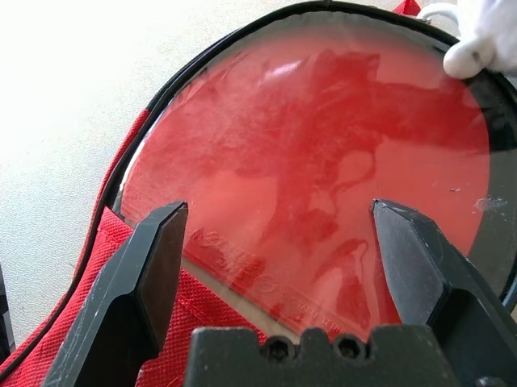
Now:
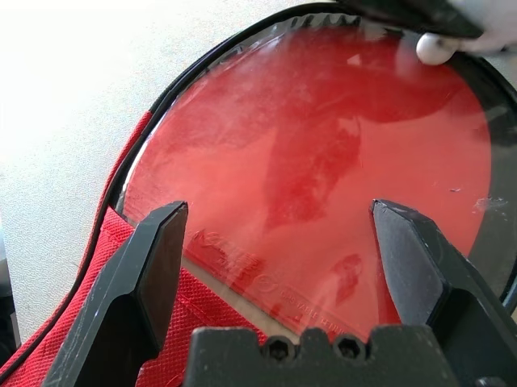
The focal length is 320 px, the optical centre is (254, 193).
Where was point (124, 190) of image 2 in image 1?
[122, 190]
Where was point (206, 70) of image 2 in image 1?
[204, 68]
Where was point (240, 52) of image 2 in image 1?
[238, 51]
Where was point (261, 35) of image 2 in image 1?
[259, 34]
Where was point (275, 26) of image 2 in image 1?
[273, 24]
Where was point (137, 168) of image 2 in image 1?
[135, 167]
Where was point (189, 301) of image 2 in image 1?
[189, 302]
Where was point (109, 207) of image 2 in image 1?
[106, 207]
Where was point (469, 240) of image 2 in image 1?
[469, 240]
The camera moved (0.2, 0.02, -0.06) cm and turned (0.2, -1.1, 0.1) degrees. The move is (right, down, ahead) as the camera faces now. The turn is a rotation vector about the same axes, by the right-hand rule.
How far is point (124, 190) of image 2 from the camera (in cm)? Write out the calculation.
Same point in image 1: (122, 190)
Lens distortion: small
Corrected for the turn = (122, 190) rotated by (-0.2, 1.1, -0.1) degrees = (129, 191)
Disparity in x = 129 − 124 = 5 px, too small to triangulate
Depth by eye ≈ 14.4 cm
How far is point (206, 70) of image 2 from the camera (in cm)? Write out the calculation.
Same point in image 1: (204, 68)
Lens distortion: small
Corrected for the turn = (204, 68) rotated by (-0.2, 1.1, -0.1) degrees = (210, 70)
Disparity in x = 210 − 206 = 4 px, too small to triangulate
Depth by eye ≈ 16.2 cm
